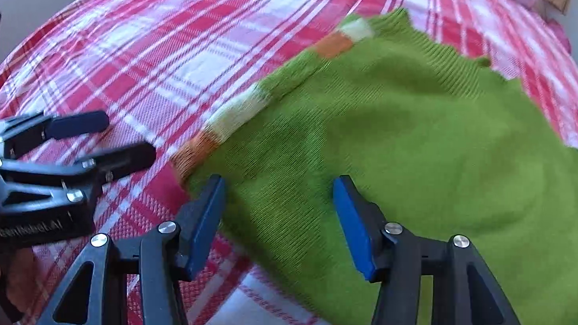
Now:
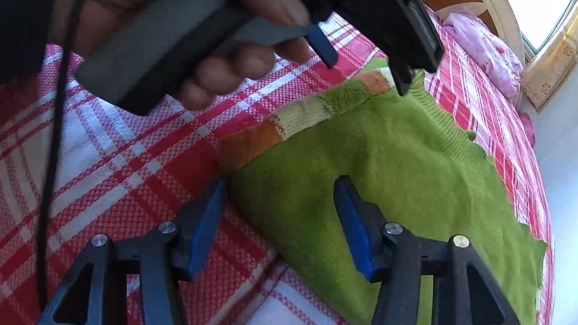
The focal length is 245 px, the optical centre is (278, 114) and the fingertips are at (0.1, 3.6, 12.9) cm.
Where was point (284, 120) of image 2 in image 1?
[217, 124]
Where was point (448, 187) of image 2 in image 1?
[460, 135]
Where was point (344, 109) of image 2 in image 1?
[286, 88]
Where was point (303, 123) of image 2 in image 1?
[237, 120]
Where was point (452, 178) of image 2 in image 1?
[464, 121]
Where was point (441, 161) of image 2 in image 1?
[446, 105]
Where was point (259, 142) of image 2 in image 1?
[197, 154]
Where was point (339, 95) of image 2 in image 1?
[279, 75]
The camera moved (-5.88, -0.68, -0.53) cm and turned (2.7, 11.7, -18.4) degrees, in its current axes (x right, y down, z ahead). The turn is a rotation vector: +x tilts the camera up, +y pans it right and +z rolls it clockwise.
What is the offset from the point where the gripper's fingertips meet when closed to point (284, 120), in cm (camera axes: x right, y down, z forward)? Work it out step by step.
In image 1: (217, 124)
Lens distortion: small
Corrected for the turn = (217, 124) rotated by (-2.7, -11.7, 18.4) degrees = (159, 107)
Shift in x = 159 - 284 = -125 px
Pixels from centre = 159 - 278 = -119 px
Depth = (focal length * move right - pixels from centre * move ahead) / shift = (245 * (-5.88) - (-119) * (-0.53)) / (-125) = (-1440.6 - 63.07) / (-125) = -1503.67 / (-125) = 12.0 cm
Right of the camera = (x - centre x) * depth / focal length = (284 - 278) * 12.0 / 245 = 0.3 cm
Down from the camera = (y - centre y) * depth / focal length = (120 - 114) * 12.0 / 245 = 0.3 cm
Offset = (right, down, depth) - fingertips = (0.3, 0.3, 12.0) - (0.1, 3.6, 12.9) = (0.2, -3.3, -0.9) cm
Between the fingers? no
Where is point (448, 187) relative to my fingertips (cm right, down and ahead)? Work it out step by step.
In image 1: (460, 135)
Lens distortion: too large to triangulate
Estimated depth: about 15.3 cm
Right of the camera: about 13.5 cm
Down from the camera: about 5.8 cm
Offset = (right, down, depth) - fingertips = (13.5, 5.8, 15.3) - (0.1, 3.6, 12.9) = (13.4, 2.2, 2.4) cm
Between the fingers? no
